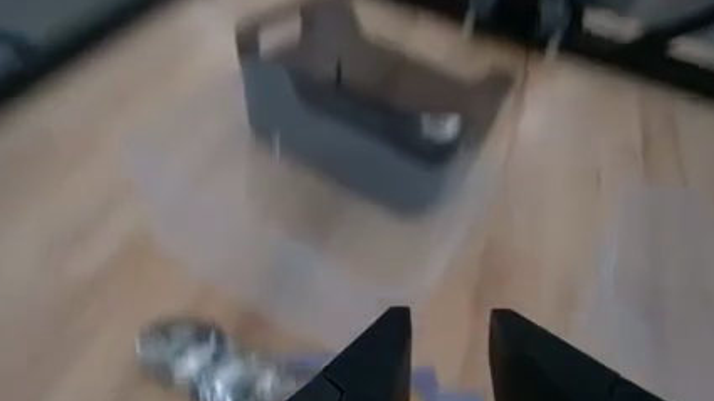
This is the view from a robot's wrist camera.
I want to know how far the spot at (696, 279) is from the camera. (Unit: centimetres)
40.5
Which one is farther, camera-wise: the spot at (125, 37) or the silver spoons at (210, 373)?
spot at (125, 37)
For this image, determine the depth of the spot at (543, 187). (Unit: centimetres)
46.4
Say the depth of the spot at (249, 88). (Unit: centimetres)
41.5
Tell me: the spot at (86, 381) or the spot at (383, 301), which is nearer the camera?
spot at (86, 381)
